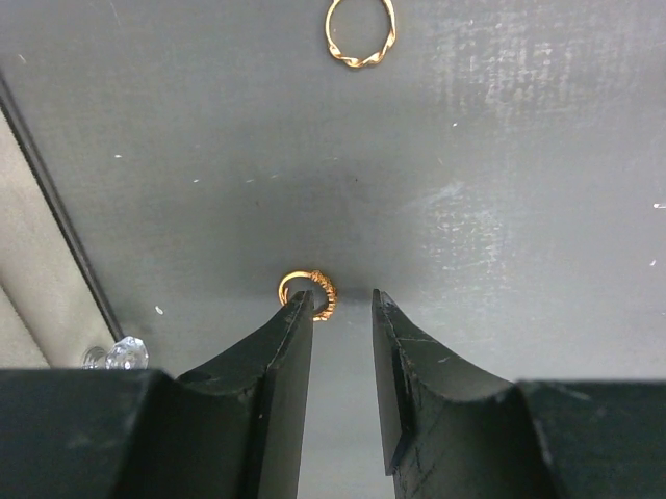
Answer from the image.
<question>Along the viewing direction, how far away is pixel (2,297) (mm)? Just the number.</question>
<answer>120</answer>
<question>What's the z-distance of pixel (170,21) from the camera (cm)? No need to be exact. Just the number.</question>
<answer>12</answer>
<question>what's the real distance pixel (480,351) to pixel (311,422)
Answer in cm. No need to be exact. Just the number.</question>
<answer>8</answer>
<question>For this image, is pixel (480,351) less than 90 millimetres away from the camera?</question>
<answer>no</answer>
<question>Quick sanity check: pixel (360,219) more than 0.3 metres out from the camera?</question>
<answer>no</answer>
